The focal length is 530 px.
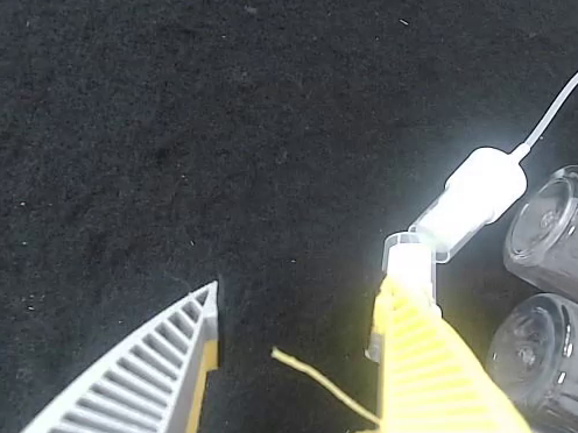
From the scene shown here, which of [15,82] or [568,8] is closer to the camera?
[15,82]

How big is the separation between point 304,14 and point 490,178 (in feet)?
0.327

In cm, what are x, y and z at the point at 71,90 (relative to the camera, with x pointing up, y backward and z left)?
(4.4, -18.4, 7.5)

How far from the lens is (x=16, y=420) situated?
14.6 cm

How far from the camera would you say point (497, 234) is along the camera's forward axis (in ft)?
0.649

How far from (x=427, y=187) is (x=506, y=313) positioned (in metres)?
0.052

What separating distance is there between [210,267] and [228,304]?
14 millimetres

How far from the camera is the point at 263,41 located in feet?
0.686

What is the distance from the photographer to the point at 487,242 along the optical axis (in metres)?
0.196

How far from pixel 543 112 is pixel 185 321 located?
182 millimetres

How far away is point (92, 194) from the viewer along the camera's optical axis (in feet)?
0.566

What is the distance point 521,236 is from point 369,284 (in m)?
0.056

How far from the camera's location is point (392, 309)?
0.127 meters

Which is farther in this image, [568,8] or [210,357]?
[568,8]

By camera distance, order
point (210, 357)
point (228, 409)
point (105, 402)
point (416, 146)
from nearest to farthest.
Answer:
point (105, 402), point (210, 357), point (228, 409), point (416, 146)

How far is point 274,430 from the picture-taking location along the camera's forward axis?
0.159 meters

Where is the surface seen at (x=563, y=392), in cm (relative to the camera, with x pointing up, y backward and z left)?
(-4.7, -14.1, -7.2)

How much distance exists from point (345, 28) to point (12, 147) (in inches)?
5.30

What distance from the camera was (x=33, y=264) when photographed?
0.161 meters

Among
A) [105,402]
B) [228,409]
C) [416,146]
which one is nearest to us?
[105,402]

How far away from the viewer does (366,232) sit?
7.38 inches

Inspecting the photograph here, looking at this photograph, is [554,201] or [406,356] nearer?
[406,356]

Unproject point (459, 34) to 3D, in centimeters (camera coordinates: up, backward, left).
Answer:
(7.9, -23.1, -7.4)
